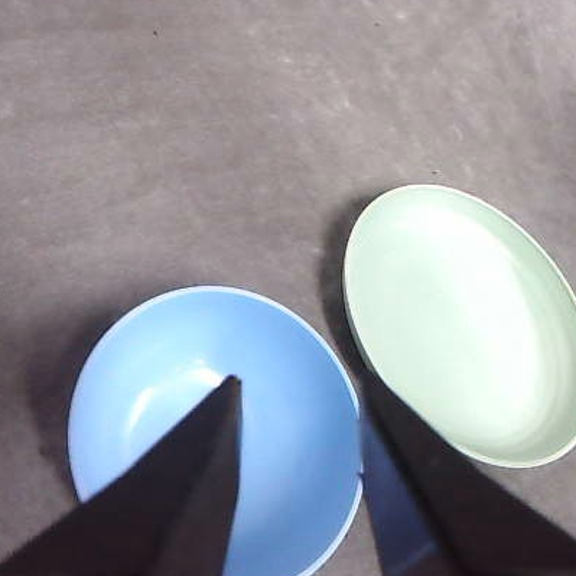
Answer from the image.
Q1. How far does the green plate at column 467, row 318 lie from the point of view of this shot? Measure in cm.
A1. 45.2 centimetres

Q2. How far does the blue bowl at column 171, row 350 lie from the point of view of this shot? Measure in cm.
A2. 33.0 centimetres

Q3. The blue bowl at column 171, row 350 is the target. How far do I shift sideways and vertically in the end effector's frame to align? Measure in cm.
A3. left 6.7 centimetres / down 9.8 centimetres

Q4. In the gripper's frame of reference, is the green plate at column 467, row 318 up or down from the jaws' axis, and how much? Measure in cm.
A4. down 14.0 centimetres

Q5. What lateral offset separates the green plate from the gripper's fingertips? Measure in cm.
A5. right 11.2 centimetres

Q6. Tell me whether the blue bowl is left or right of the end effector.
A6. left

